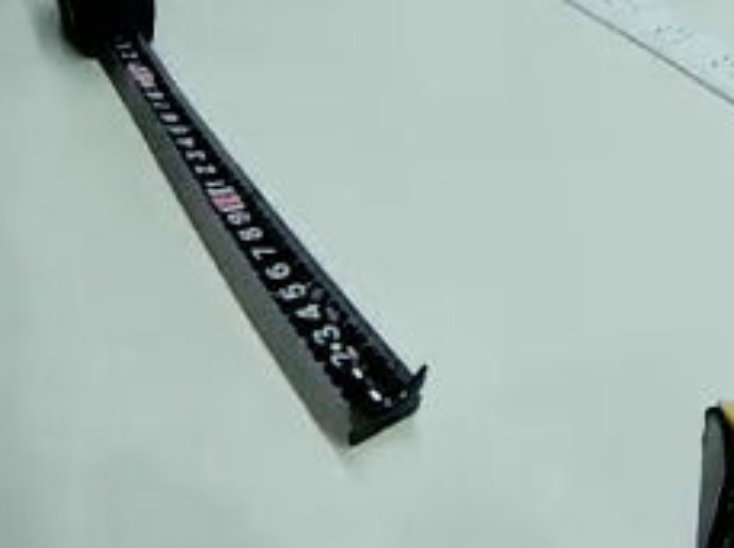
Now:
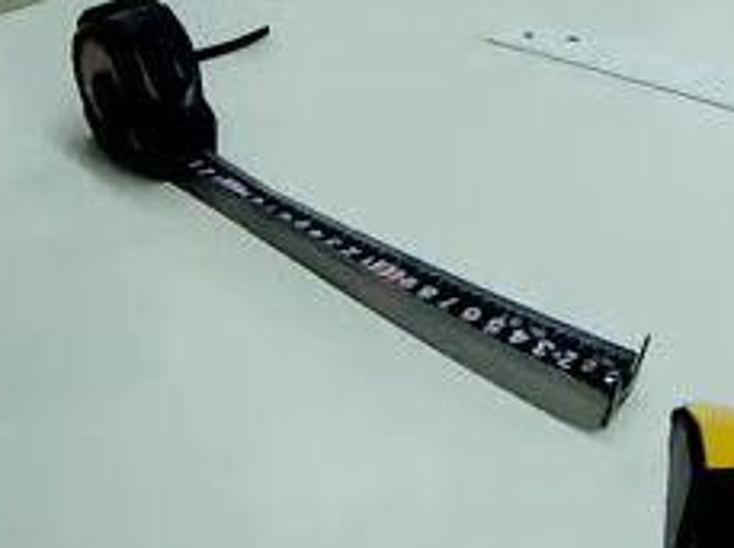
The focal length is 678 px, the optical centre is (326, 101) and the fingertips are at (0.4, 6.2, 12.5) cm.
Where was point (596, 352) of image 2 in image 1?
[376, 358]
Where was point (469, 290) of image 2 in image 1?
[290, 243]
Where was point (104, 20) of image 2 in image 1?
out of view
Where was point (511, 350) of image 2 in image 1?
[292, 327]
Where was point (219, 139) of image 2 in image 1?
[156, 24]
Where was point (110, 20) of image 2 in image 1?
out of view
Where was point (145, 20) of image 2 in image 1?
out of view
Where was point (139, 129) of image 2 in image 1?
[76, 3]
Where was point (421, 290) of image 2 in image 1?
[246, 229]
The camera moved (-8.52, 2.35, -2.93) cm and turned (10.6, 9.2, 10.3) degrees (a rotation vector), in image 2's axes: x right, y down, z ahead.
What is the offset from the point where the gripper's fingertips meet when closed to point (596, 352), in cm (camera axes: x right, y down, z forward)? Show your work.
In image 1: (376, 358)
Lens distortion: too large to triangulate
Depth by eye ≈ 19.7 cm
Right of the camera ≈ 8.8 cm
Down from the camera ≈ 8.1 cm
From the fingertips = (right, down, depth) − fingertips = (8.8, 8.1, 19.7) − (0.4, 6.2, 12.5) = (8.4, 1.9, 7.2) cm
If I closed now, would that point be between the fingertips? no
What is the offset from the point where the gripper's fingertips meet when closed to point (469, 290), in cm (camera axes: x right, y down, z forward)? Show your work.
In image 1: (290, 243)
Lens distortion: small
Without the rotation = (290, 243) rotated by (-10.6, -9.2, -10.3) degrees = (214, 400)
Parallax in x = 214 − 469 = -255 px
Pixels from centre = 214 − 326 = -112 px
Depth = (focal length × move right − pixels from centre × move ahead) / parallax = (678 × (-8.52) − (-112) × (-2.93)) / (-255) = (-5776.56 − 328.16) / (-255) = -6104.72 / (-255) = 23.9 cm
Right of the camera ≈ 5.3 cm
Down from the camera ≈ 7.0 cm
From the fingertips = (right, down, depth) − fingertips = (5.3, 7.0, 23.9) − (0.4, 6.2, 12.5) = (4.9, 0.8, 11.4) cm
If I closed now, would that point be between the fingertips? no
